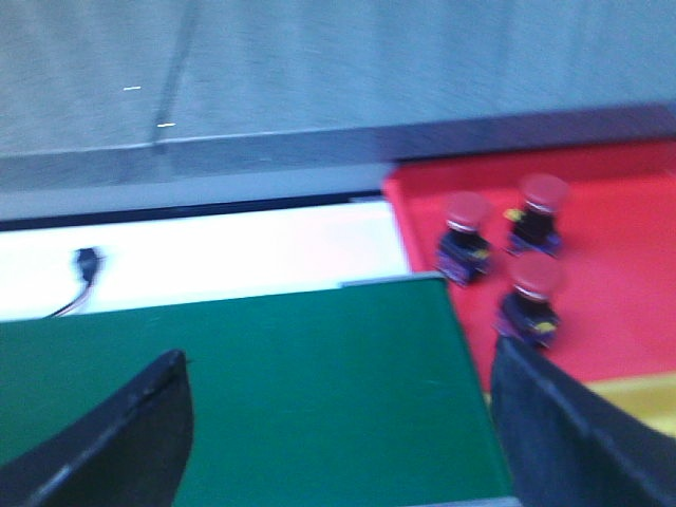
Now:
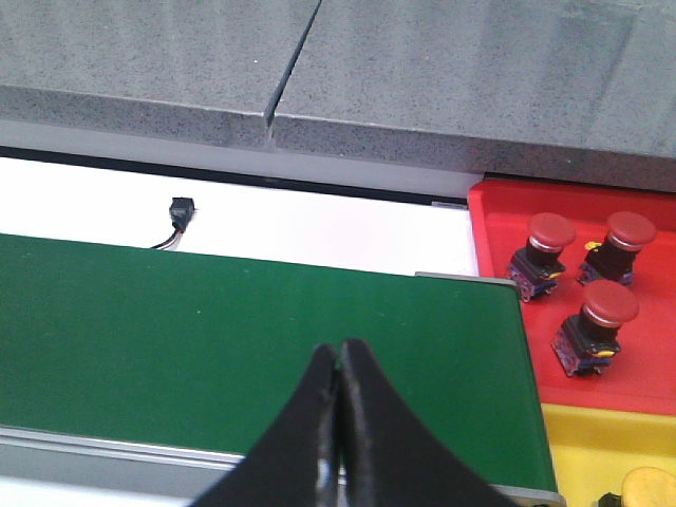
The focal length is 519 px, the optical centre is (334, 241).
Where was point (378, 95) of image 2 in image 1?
[270, 100]
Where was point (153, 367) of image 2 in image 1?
hidden
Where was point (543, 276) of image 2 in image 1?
[470, 257]
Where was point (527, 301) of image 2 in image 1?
[464, 285]
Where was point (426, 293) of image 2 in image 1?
[351, 305]
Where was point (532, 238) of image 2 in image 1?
[450, 221]
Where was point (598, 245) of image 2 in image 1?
[519, 213]
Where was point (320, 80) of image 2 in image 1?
[206, 95]
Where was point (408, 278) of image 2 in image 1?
[335, 291]
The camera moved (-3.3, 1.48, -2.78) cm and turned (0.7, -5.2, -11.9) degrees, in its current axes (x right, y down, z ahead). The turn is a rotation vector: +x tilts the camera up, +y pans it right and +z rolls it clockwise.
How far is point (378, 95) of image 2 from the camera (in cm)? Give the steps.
In image 1: (270, 100)
Lens distortion: small
Without the rotation = (270, 100) rotated by (-0.7, 5.2, 11.9) degrees = (347, 102)
Parallax in x = 347 - 378 = -31 px
Pixels from centre = 347 - 334 = 13 px
Depth = (focal length × move right - pixels from centre × move ahead) / parallax = (519 × (-3.3) - 13 × (-2.78)) / (-31) = (-1712.7 - (-36.14)) / (-31) = -1676.56 / (-31) = 54.1 cm
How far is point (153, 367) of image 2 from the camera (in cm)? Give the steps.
In image 1: hidden, so can't triangulate
Estimated depth ≈ 32.4 cm
